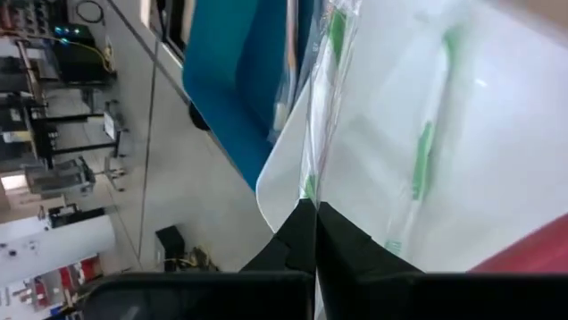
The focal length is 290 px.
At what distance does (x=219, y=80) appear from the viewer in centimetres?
37.2

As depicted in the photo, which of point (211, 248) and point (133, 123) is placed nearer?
point (211, 248)

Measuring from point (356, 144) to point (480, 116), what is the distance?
95 mm

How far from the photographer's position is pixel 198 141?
2.397 metres

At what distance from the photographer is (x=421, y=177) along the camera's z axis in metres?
0.213

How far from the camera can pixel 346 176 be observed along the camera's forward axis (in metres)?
0.265

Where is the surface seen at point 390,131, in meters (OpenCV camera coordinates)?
(0.084, -0.022, 0.227)

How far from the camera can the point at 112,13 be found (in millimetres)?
3388

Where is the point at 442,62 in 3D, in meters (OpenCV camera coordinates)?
(0.106, -0.065, 0.191)

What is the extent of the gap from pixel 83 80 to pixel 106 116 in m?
0.497

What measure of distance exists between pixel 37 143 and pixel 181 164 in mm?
1884

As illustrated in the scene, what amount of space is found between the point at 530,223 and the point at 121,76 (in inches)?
163.35

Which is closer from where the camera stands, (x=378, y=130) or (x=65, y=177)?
(x=378, y=130)

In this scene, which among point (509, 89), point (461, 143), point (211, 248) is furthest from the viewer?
point (211, 248)

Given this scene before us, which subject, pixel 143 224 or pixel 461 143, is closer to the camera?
pixel 461 143

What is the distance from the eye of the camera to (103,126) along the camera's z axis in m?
3.903

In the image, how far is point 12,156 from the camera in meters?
3.211

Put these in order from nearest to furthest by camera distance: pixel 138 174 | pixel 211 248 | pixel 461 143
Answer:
pixel 461 143
pixel 211 248
pixel 138 174

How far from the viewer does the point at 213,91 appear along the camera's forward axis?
368 mm

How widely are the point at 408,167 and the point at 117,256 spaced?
252.66 inches

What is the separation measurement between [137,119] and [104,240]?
2714 mm

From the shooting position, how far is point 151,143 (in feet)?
10.596

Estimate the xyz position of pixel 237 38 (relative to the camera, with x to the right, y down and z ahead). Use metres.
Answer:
(-0.056, -0.145, 0.348)
